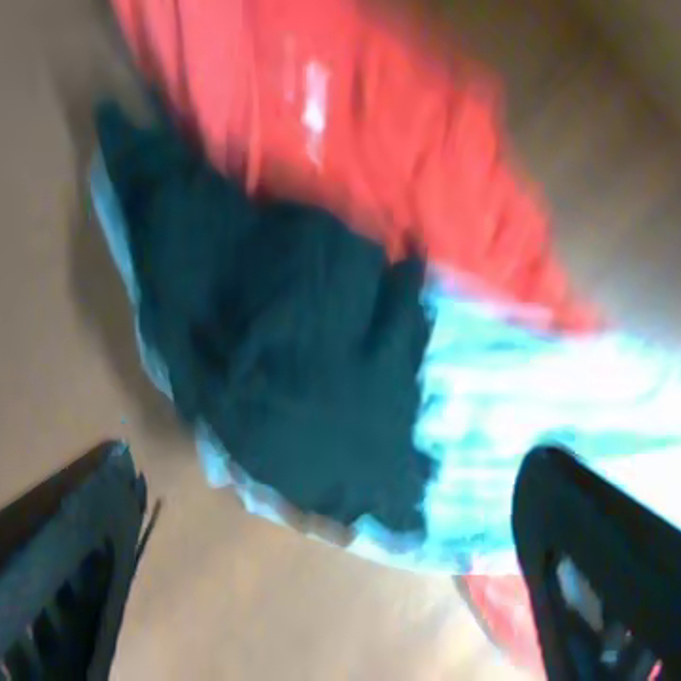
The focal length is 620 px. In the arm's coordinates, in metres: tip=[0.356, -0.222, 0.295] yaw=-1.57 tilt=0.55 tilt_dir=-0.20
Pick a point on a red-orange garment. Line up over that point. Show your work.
Red-orange garment: at (352, 122)
Going straight down, the gripper lands at: (274, 450)
Gap right in the image: about 0.045 m
Gap up in the image: about 0.197 m
Image right, in the arm's axes = (cos(yaw), sin(yaw)) = (cos(-1.57), sin(-1.57)) = (0.001, -1.000)
Image up, in the arm's axes = (-sin(yaw), cos(yaw)) = (1.000, 0.001)
Move = gap right * image right + gap up * image up = 0.045 * (0.001, -1.000) + 0.197 * (1.000, 0.001) = (0.197, -0.045) m
Goal = tip + move = (0.356, -0.222) + (0.197, -0.045) = (0.553, -0.267) m
Distance to move = sqrt(0.197^2 + (-0.045)^2) = 0.202 m
Lined up before moving (within 0.02 m)? 0.202 >= 0.02, so no
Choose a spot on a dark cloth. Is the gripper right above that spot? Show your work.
Dark cloth: at (284, 322)
Going straight down, the gripper lands at: (274, 450)
Gap right in the image: about 0.004 m
Gap up in the image: about 0.071 m
Image right, in the arm's axes = (cos(yaw), sin(yaw)) = (cos(-1.57), sin(-1.57)) = (0.001, -1.000)
Image up, in the arm's axes = (-sin(yaw), cos(yaw)) = (1.000, 0.001)
Move = gap right * image right + gap up * image up = 0.004 * (0.001, -1.000) + 0.071 * (1.000, 0.001) = (0.071, -0.004) m
Goal = tip + move = (0.356, -0.222) + (0.071, -0.004) = (0.427, -0.226) m
Distance to move = sqrt(0.071^2 + (-0.004)^2) = 0.071 m
Lined up (within 0.02 m)? 0.071 >= 0.02, so no
